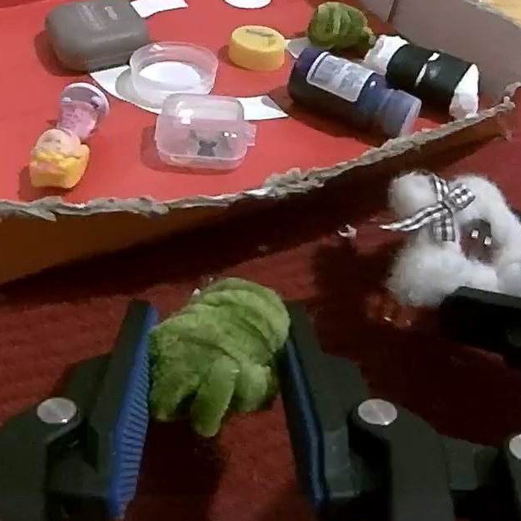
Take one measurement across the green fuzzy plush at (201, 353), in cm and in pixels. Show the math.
Actual span: about 2.7 cm
Edges: (149, 343), (274, 368)
Span in the image = sqrt((274 - 149)^2 + (368 - 343)^2) = 127 px
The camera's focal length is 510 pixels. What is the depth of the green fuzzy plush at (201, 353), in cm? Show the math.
Distance from the camera = focal length * actual span / span in the image = 510 * 2.7 / 127 = 10.8 cm
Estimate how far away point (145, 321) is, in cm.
10.8
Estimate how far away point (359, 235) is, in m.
0.189
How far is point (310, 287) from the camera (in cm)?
17.2
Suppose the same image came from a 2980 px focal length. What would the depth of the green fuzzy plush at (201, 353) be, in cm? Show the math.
Distance from the camera = focal length * actual span / span in the image = 2980 * 2.7 / 127 = 63.4 cm
